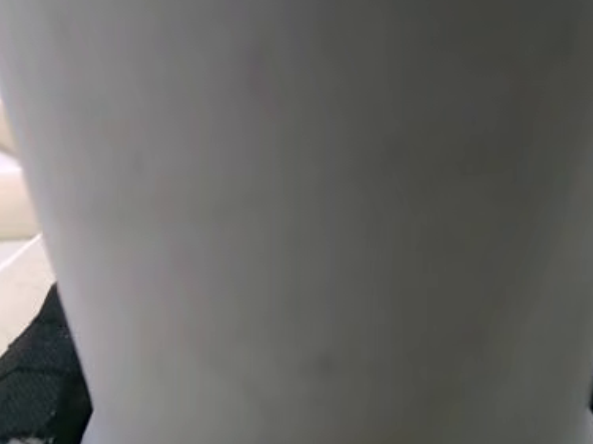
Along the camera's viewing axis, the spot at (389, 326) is 6 cm out.
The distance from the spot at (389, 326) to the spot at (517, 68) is 2 cm.
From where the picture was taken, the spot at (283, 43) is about 5 cm away.
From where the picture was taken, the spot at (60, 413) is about 6 cm away.
